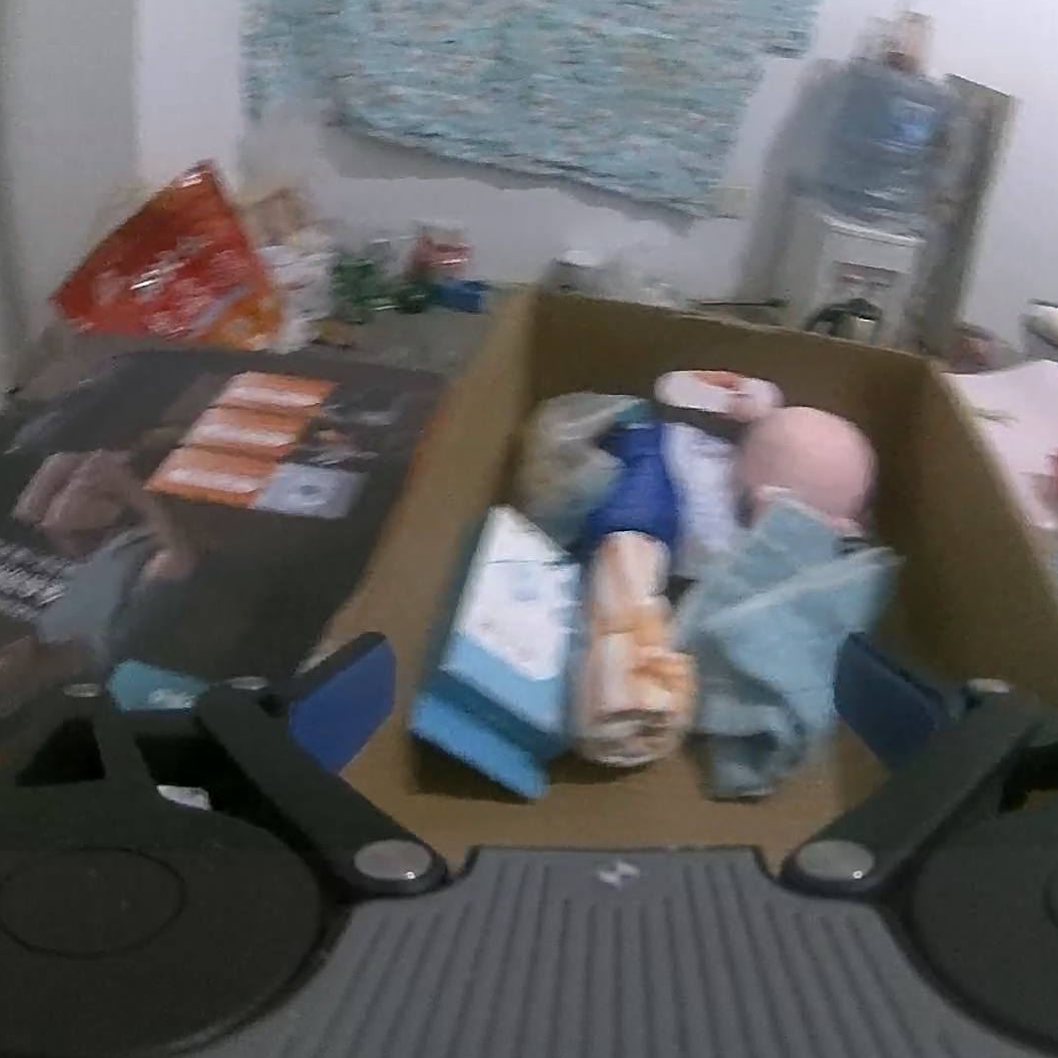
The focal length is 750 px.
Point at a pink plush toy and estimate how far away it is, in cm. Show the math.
Position in the image: (811, 456)
Opposite edges: (737, 458), (875, 476)
Size in pixels = sqrt((875 - 737)**2 + (476 - 458)**2) = 139 px
Real size ~ 8.9 cm
Depth = focal length * real size / size in pixels = 750 * 8.9 / 139 = 48.0 cm
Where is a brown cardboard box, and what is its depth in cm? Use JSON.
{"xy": [978, 605], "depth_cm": 35.0}
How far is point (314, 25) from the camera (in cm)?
141.9
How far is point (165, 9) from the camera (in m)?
0.995
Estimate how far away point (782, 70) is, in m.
1.644
